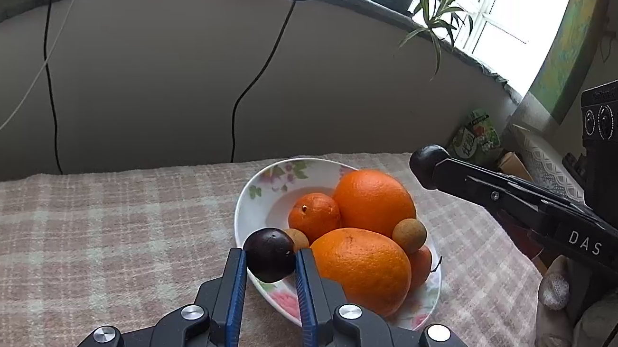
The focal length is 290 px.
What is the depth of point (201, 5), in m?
0.283
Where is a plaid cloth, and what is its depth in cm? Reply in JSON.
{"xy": [63, 246], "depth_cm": 17.1}
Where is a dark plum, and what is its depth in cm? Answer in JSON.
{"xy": [270, 254], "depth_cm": 11.7}
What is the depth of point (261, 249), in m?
0.118
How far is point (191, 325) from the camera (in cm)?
7.3
